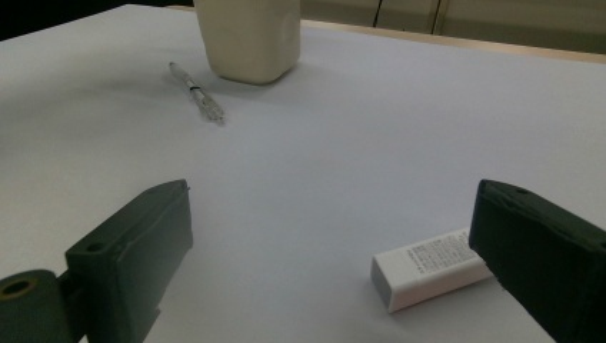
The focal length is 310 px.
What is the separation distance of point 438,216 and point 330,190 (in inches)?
2.53

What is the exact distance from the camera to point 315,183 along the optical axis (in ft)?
0.662

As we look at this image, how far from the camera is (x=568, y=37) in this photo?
4.063 feet

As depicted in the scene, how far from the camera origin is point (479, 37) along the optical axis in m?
1.338

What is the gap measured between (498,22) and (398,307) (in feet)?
5.044

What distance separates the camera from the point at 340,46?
1.265 feet

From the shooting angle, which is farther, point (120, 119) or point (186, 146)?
point (120, 119)

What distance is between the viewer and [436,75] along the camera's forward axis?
1.044 feet

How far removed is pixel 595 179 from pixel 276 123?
0.729 feet

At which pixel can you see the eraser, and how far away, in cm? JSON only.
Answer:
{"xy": [430, 266], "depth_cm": 13.1}

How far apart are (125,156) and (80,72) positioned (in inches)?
7.87

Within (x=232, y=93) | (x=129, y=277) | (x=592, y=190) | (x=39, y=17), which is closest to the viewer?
(x=129, y=277)

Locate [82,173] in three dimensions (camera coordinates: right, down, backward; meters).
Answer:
(-0.154, 0.002, -0.216)

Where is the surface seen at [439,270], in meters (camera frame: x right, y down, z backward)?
(0.057, 0.042, -0.129)

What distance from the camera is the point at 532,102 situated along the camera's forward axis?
0.273 meters

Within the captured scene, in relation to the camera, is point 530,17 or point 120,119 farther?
point 530,17

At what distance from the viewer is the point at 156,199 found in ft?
0.259

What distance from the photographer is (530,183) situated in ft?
0.646
